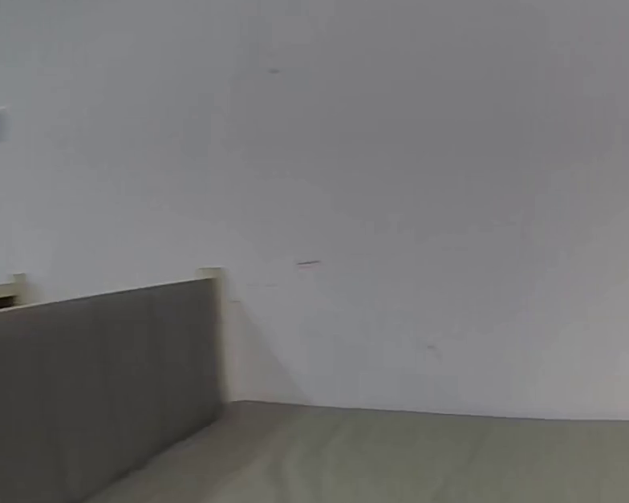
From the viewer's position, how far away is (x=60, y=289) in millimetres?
1475

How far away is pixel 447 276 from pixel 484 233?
14.1 centimetres

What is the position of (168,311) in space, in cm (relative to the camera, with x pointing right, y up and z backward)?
(-33.3, -13.0, -100.4)

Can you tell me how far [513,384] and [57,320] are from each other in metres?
1.030

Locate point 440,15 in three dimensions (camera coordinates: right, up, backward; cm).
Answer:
(31.8, 63.8, -109.6)

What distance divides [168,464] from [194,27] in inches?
48.51

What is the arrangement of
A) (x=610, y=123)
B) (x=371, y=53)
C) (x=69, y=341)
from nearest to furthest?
(x=69, y=341), (x=610, y=123), (x=371, y=53)

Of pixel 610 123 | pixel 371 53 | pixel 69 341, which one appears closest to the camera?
pixel 69 341

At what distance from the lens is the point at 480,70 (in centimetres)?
107.0

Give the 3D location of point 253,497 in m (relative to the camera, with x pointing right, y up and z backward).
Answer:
(-0.110, -0.418, -0.700)

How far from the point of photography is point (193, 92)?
130.9 cm

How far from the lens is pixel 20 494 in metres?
0.543

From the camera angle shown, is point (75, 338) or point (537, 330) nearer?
point (75, 338)

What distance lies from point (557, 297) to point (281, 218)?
0.745 meters

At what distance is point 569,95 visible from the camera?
100.2 cm

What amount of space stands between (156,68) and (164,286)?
0.768 m

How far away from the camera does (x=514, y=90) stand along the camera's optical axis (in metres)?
1.045

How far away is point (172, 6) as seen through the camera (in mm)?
1337

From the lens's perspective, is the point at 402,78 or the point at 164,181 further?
the point at 164,181

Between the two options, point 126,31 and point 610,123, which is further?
point 126,31

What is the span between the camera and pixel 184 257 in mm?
1319

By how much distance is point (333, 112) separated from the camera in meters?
1.187

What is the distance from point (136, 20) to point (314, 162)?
0.840 metres
